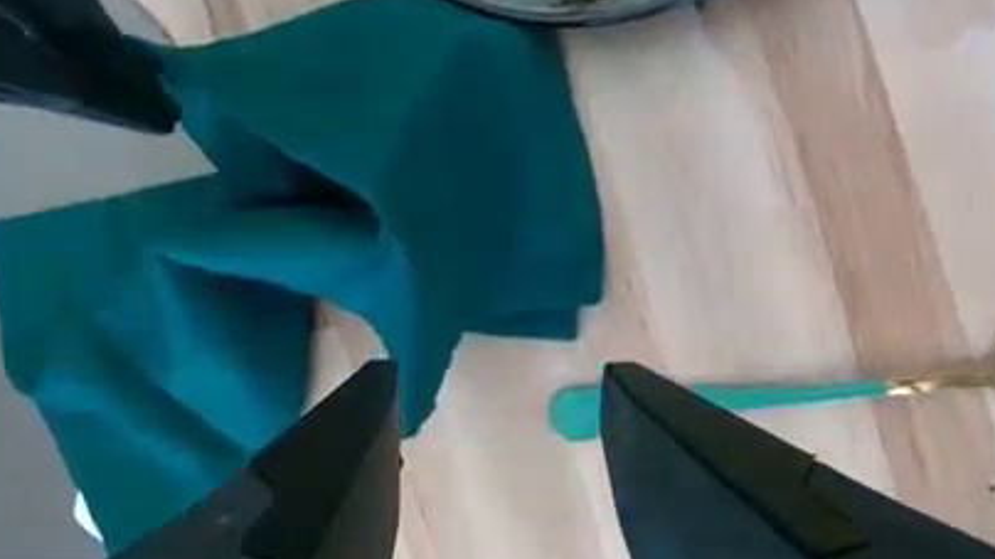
How far are the fingers' ends from the spoon seen at <932, 385>? (Unit: cm)
The spoon seen at <932, 385> is 19.4 cm away.

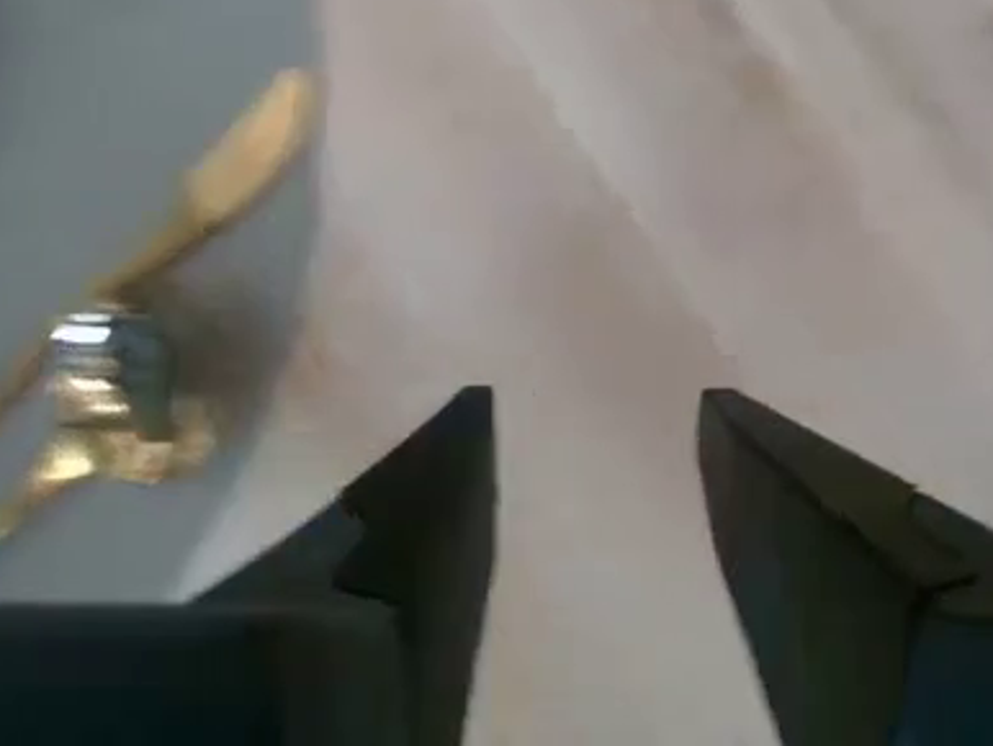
How far are the fingers' ends from the spoon seen at <65, 456>? (Unit: cm)
The spoon seen at <65, 456> is 15.9 cm away.

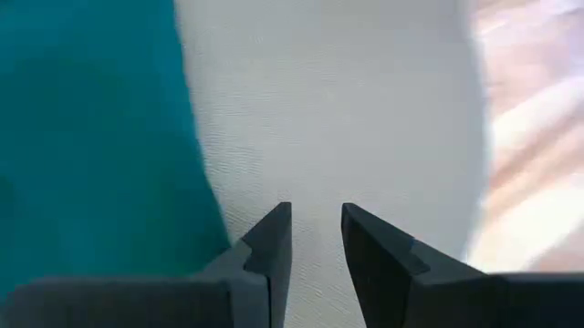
How far are the fingers' ends from the napkin seen at <91, 137>? (Unit: cm)
The napkin seen at <91, 137> is 10.2 cm away.

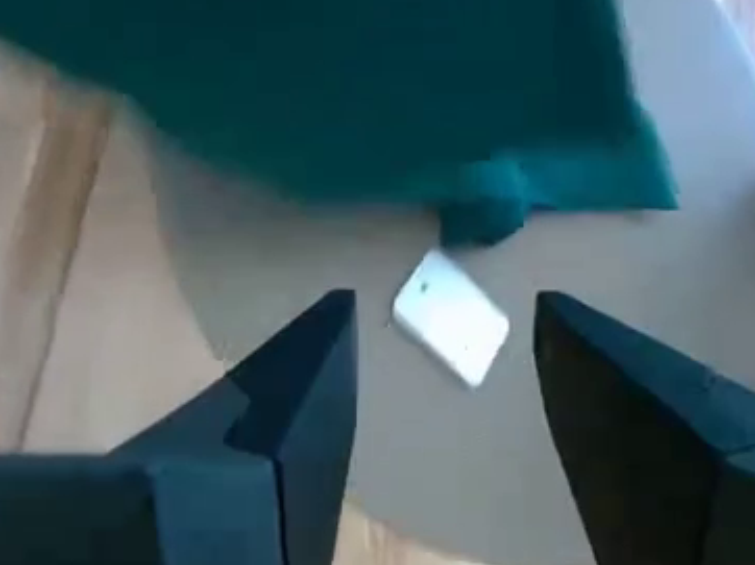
How far are the fingers' ends from the white tag seen at <451, 322>? (Unit: cm)
The white tag seen at <451, 322> is 17.5 cm away.

